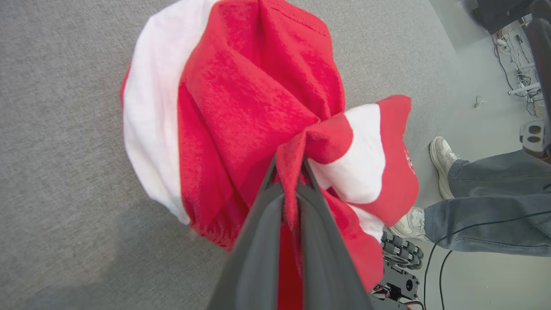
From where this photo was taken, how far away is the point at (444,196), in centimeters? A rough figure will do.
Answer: Approximately 82 cm.
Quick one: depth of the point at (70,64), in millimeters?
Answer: Approximately 121 mm.
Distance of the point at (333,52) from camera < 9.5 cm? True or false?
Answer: False.
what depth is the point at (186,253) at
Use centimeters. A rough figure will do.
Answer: Approximately 14 cm.
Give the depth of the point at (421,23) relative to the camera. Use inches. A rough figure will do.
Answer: Approximately 14 in.
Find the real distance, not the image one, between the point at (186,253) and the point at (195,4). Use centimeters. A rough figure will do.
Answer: Approximately 15 cm.
